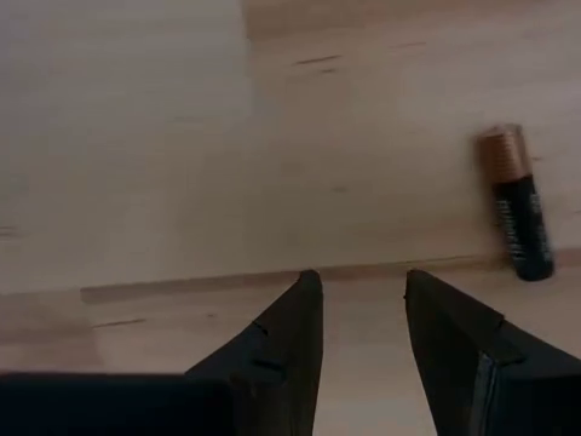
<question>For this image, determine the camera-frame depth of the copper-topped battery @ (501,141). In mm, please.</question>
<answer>103</answer>
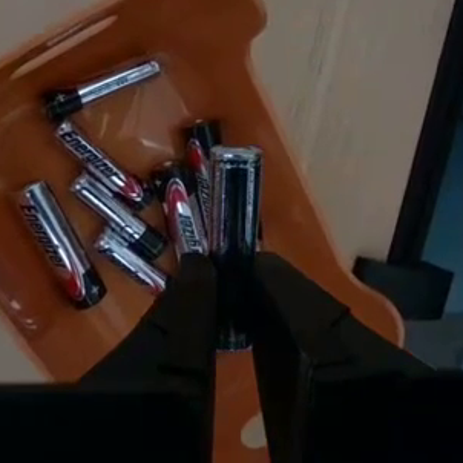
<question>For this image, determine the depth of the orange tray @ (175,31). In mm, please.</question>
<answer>165</answer>
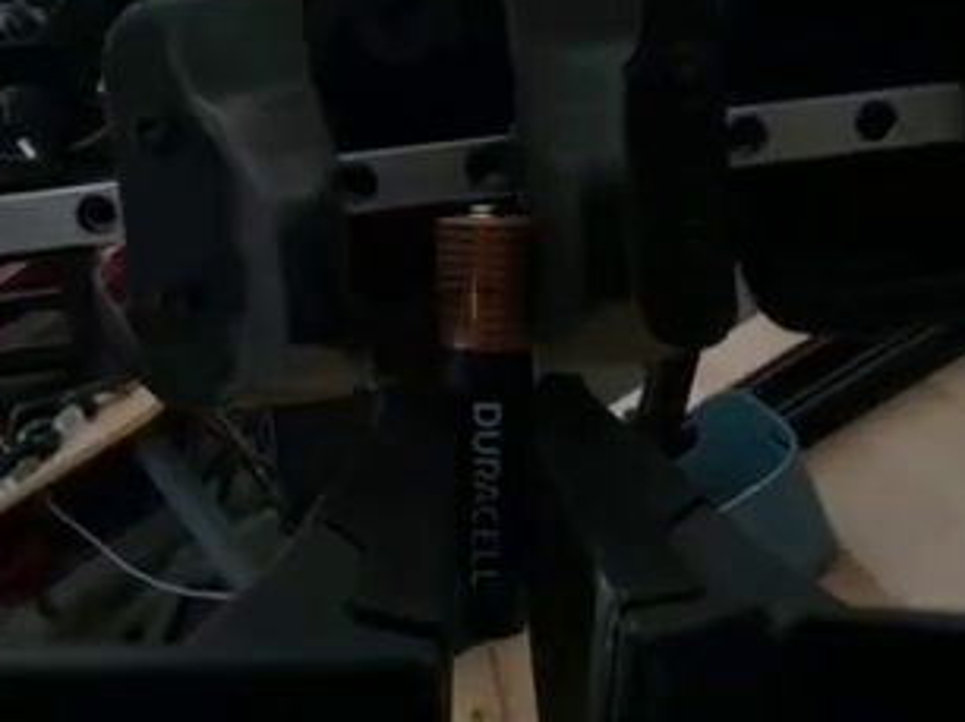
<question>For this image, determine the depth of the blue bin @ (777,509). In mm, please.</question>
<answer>450</answer>
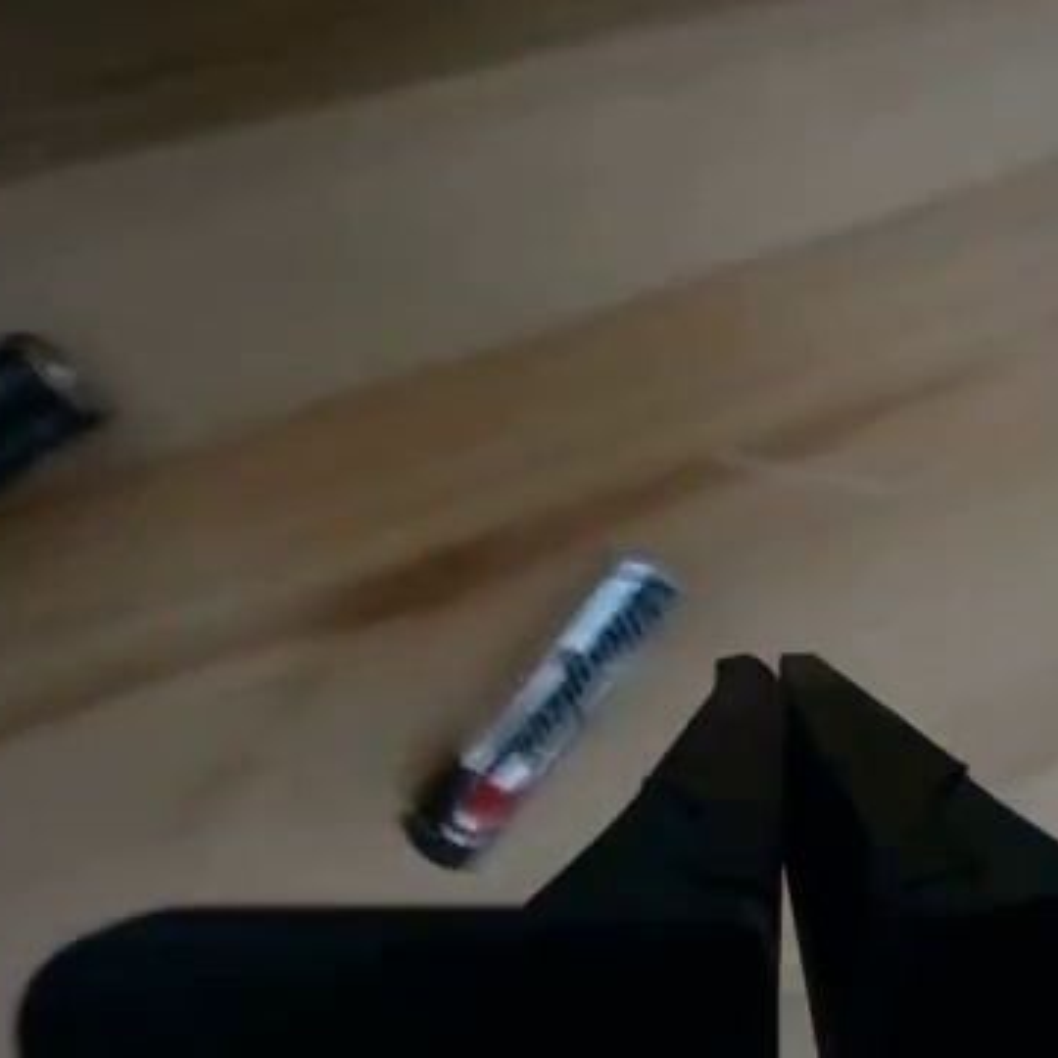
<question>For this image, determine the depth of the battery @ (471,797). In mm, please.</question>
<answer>118</answer>
